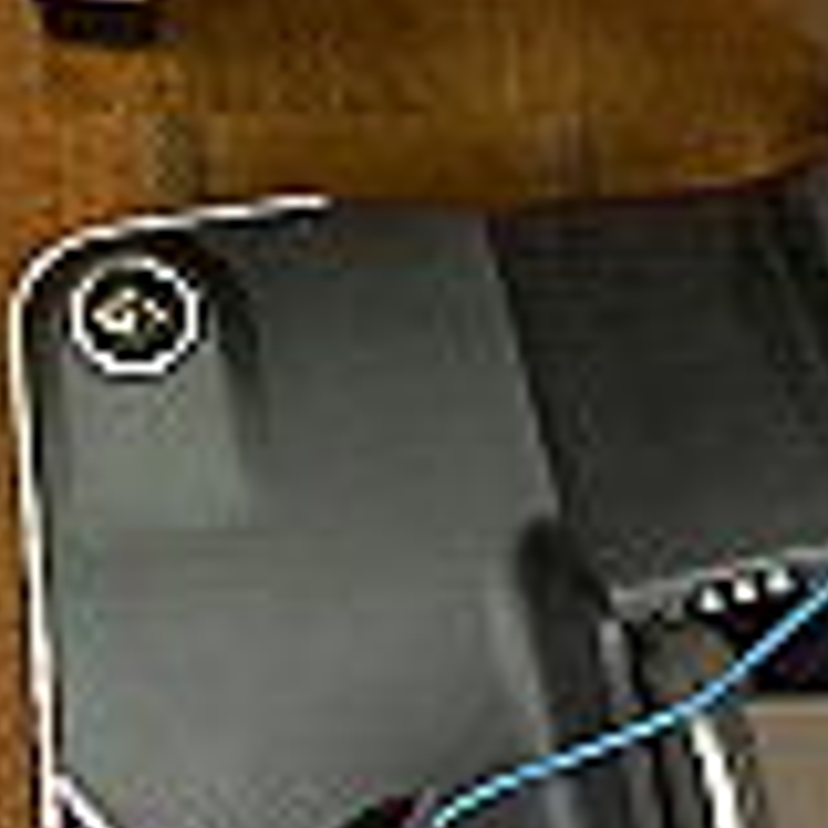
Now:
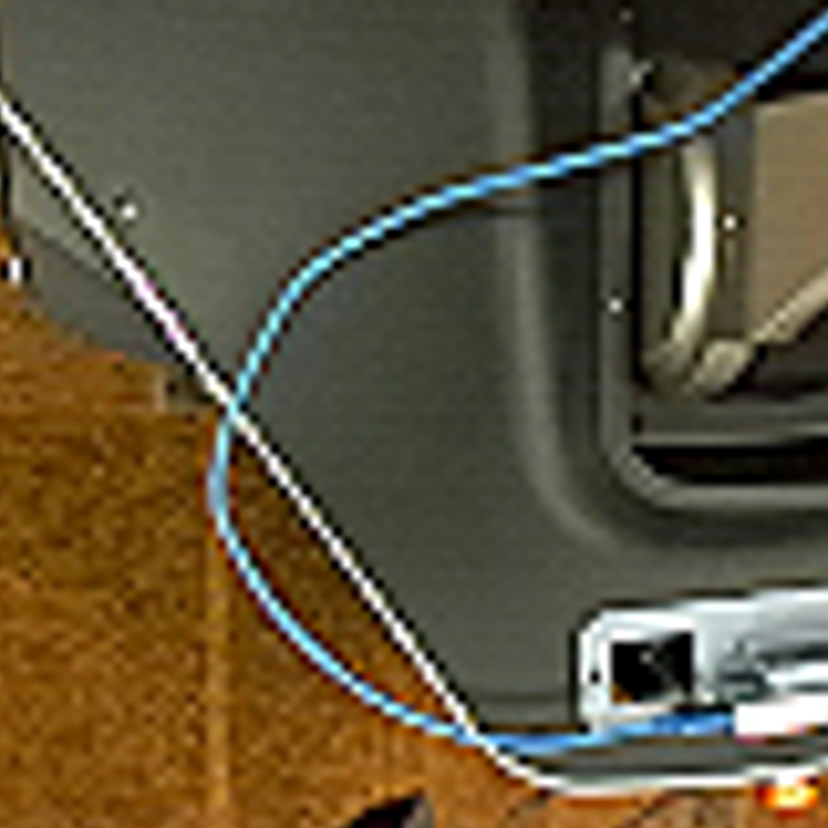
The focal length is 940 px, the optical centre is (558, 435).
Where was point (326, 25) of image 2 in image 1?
[353, 644]
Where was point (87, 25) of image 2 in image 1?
[145, 697]
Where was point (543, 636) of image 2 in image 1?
out of view
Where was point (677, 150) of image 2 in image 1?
[685, 723]
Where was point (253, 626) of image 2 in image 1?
out of view
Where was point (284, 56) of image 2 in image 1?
[319, 681]
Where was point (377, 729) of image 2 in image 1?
out of view
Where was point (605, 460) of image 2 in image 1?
out of view
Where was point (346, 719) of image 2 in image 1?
out of view
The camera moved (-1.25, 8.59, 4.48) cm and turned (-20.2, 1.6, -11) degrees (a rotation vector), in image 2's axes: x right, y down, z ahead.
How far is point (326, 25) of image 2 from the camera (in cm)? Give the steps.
Match in image 1: (353, 644)
Lens distortion: small
With the camera's turn undone = (353, 644) rotated by (20.2, -1.6, 11) degrees = (323, 265)
Parallax in y = 265 - 25 = 240 px
Pixels from centre = 265 - 435 = -170 px
Depth = (focal length × move down - pixels from centre × move ahead) / parallax = (940 × 8.59 - (-170) × 4.48) / 240 = (8074.6 - (-761.6)) / 240 = 8836.2 / 240 = 36.8 cm
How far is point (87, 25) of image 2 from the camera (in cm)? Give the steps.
Match in image 1: (145, 697)
Lens distortion: small
With the camera's turn undone = (145, 697) rotated by (20.2, -1.6, 11) degrees = (111, 277)
Parallax in y = 277 - 25 = 252 px
Pixels from centre = 277 - 435 = -158 px
Depth = (focal length × move down - pixels from centre × move ahead) / parallax = (940 × 8.59 - (-158) × 4.48) / 252 = (8074.6 - (-707.84)) / 252 = 8782.44 / 252 = 34.9 cm
